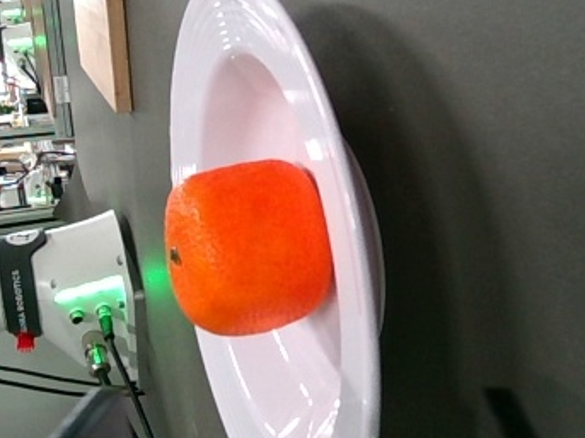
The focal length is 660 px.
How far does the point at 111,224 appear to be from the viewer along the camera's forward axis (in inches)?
31.83

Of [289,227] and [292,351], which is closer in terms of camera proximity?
[289,227]

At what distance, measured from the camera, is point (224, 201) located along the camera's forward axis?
23.4cm

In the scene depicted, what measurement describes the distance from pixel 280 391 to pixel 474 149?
16.1cm

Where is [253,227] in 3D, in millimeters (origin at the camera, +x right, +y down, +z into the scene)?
(-13, 3, 231)

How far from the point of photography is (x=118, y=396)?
156 mm

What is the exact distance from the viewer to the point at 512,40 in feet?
0.474

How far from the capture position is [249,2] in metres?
0.208

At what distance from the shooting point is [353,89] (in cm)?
21.8

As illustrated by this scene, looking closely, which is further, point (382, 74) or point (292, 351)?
point (292, 351)

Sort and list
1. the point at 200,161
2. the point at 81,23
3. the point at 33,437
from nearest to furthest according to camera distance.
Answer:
the point at 200,161, the point at 33,437, the point at 81,23

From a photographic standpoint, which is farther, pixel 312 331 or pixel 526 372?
pixel 312 331

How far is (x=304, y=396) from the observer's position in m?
0.269

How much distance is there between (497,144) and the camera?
155 millimetres

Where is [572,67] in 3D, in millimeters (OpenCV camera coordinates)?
(57, -31, 130)

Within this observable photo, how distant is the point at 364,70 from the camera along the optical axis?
0.684 feet

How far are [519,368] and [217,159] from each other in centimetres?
18.9

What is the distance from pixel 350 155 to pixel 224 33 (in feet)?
0.236

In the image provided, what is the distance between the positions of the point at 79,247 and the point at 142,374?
0.560 ft

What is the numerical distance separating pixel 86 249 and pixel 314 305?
593mm

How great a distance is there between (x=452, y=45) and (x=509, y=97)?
25mm

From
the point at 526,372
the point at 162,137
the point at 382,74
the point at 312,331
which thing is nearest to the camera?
the point at 526,372

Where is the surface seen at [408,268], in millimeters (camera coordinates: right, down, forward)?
(35, 15, 201)
